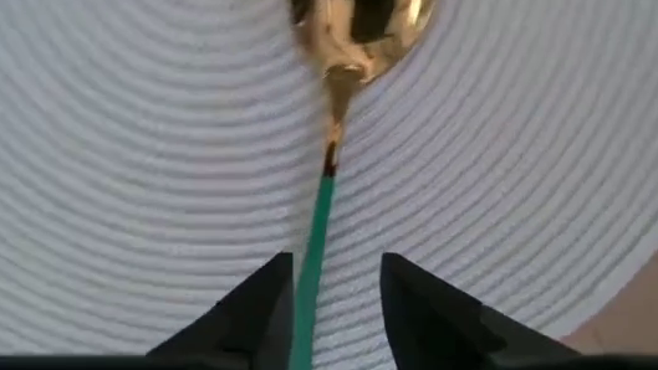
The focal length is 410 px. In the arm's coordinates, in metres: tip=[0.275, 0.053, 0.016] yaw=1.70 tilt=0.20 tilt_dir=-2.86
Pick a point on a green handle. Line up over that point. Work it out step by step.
Green handle: pixel (307, 270)
Going straight down, the gripper lands at: (336, 245)
Gap right in the image ≈ -0.009 m
Gap up in the image ≈ -0.009 m
Image right, in the arm's axes = (cos(yaw), sin(yaw)) = (cos(1.70), sin(1.70)) = (-0.129, 0.992)
Image up, in the arm's axes = (-sin(yaw), cos(yaw)) = (-0.992, -0.129)
Move = gap right * image right + gap up * image up = -0.009 * (-0.129, 0.992) + (-0.009) * (-0.992, -0.129) = (0.010, -0.008) m
New position = tip + move = (0.275, 0.053) + (0.010, -0.008) = (0.285, 0.045) m
Distance to move = sqrt(0.010^2 + (-0.008)^2) = 0.013 m
Lined up already (within 0.02 m)? 0.013 < 0.02, so yes
